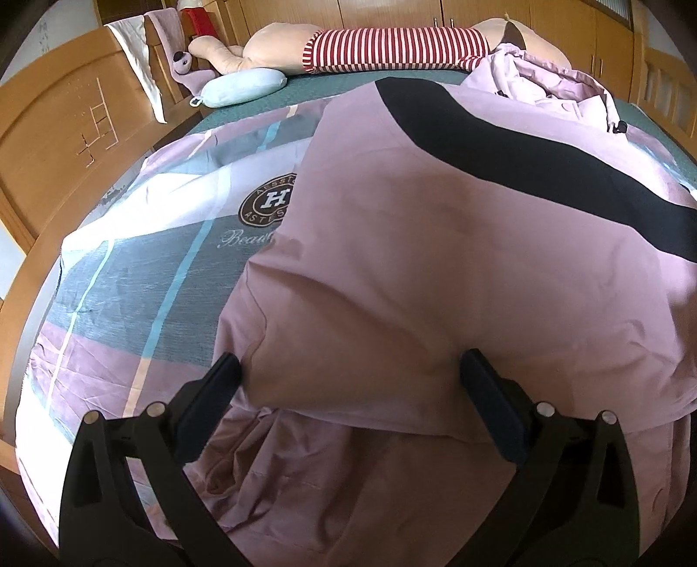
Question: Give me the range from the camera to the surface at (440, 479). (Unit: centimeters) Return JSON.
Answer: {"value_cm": 7.3}

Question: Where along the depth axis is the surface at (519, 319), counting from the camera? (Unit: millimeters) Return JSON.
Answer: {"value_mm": 90}

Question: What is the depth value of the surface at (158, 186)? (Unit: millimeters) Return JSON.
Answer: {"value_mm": 296}

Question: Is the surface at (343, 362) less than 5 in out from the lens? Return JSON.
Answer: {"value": true}

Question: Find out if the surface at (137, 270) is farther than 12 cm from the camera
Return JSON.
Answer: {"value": true}

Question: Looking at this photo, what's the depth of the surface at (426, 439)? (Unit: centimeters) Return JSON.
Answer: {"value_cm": 8.6}

